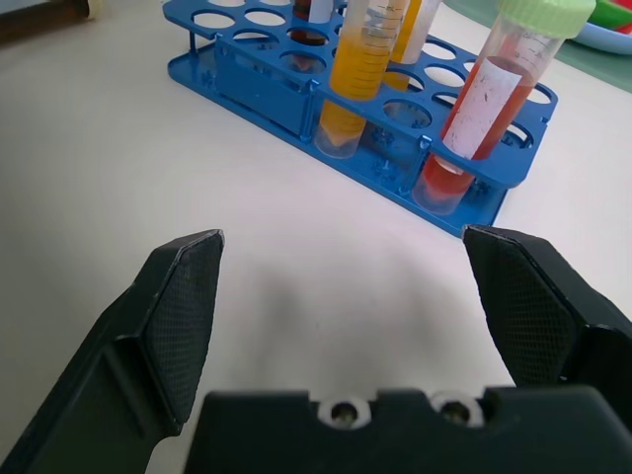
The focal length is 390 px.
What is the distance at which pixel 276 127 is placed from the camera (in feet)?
0.820

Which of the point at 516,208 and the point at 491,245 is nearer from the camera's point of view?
the point at 491,245

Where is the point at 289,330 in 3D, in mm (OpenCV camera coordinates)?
(-9, 39, 164)

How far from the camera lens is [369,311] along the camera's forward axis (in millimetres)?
177

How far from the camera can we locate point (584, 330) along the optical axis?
0.198 feet

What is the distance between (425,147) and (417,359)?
4.30 inches

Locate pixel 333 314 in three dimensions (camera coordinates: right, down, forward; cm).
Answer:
(1.0, 3.4, 17.2)

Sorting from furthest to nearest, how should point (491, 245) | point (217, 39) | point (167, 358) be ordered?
1. point (217, 39)
2. point (491, 245)
3. point (167, 358)

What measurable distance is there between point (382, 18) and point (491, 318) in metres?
0.157

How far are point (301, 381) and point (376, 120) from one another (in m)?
0.140

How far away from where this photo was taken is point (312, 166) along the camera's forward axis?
24.0 centimetres

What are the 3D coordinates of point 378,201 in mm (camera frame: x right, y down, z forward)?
(40, -20, 231)

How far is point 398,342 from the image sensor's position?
16.9 centimetres

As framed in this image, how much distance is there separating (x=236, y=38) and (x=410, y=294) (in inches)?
7.34

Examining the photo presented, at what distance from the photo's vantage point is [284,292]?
0.574ft

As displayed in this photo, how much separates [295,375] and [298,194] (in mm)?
105

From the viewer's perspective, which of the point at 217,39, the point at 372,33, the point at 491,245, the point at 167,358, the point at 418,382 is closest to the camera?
the point at 167,358

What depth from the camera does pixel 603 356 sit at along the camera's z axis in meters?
0.061

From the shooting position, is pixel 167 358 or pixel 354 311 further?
pixel 354 311

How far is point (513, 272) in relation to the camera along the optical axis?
79 millimetres

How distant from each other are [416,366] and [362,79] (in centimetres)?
14.8

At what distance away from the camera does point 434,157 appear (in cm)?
21.2

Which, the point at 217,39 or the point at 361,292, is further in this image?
the point at 217,39
